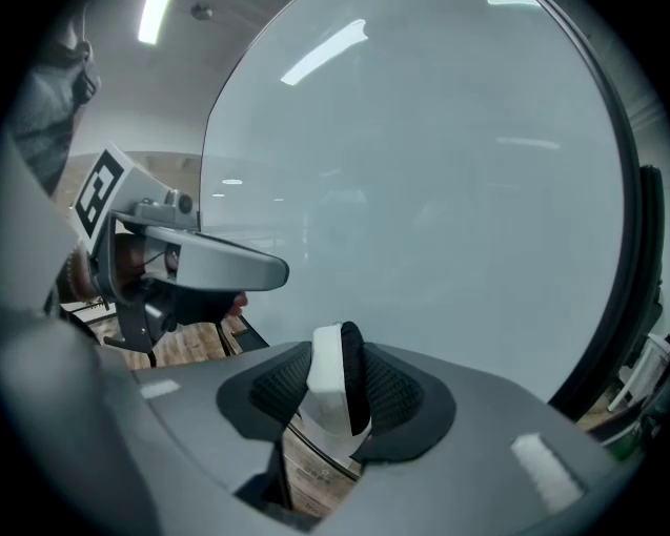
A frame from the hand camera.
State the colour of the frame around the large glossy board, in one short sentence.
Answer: The frame is black.
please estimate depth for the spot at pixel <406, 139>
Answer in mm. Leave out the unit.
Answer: 87
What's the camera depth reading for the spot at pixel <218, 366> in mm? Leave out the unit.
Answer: 62
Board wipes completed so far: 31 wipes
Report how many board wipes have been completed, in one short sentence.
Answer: So far, 31 wipes have been completed.
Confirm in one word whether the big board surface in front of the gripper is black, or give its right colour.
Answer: White
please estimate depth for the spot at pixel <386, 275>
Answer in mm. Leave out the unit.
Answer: 120
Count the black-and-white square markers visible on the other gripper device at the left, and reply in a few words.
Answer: Just one marker
